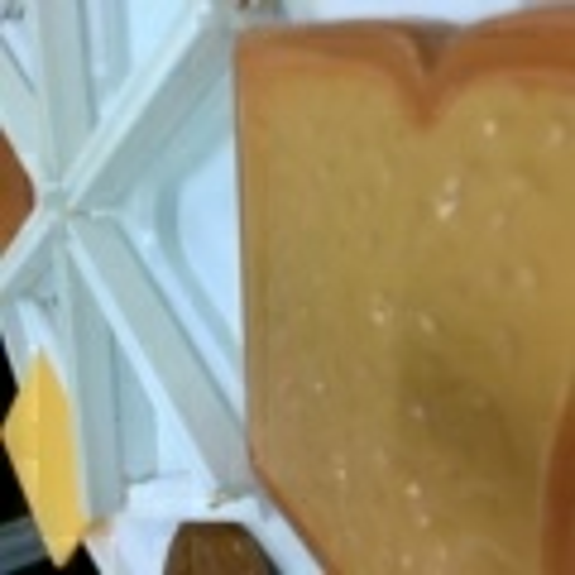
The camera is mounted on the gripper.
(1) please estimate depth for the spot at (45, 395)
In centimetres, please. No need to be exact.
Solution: It's 26 cm away.
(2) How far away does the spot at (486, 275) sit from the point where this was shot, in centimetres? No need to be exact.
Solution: The depth is 7 cm.
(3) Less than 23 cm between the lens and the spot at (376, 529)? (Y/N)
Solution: Y
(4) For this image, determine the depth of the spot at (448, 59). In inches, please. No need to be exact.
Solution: I'd estimate 3 in.
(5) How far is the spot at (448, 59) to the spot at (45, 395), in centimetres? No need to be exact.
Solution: I get 23 cm.
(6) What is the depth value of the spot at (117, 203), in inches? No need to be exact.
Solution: 7 in.
